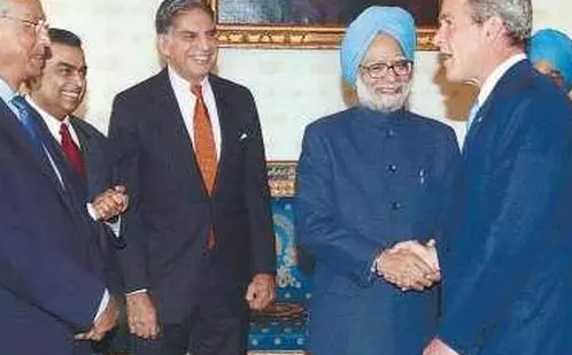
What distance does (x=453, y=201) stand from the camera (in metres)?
3.15

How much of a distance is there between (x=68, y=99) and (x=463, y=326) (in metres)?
1.83

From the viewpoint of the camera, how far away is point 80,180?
12.3 feet

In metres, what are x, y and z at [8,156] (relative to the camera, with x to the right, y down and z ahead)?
(-0.86, -0.06, 3.18)

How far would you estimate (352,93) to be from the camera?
19.2 ft

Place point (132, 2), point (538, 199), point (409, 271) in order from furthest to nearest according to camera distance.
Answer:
point (132, 2) > point (409, 271) > point (538, 199)

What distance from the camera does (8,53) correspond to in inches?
132

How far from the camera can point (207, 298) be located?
400 cm

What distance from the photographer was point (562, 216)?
2960 mm

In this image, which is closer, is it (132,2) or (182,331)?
(182,331)

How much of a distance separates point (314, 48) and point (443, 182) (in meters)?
2.33

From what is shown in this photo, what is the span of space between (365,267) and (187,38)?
1231 millimetres

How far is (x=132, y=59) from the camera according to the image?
5716mm

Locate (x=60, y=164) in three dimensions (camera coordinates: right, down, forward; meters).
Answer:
(-0.74, -0.04, 3.39)

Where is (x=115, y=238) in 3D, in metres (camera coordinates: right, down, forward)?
(-0.67, 0.24, 4.02)

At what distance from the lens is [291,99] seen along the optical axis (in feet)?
19.3

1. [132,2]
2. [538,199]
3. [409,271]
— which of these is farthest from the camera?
[132,2]

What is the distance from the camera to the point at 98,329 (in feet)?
10.9

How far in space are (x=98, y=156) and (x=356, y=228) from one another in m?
1.14

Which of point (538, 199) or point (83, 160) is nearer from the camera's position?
point (538, 199)

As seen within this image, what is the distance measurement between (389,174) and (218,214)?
80cm

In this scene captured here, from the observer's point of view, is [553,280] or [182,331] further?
[182,331]

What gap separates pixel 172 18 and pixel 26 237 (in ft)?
4.11
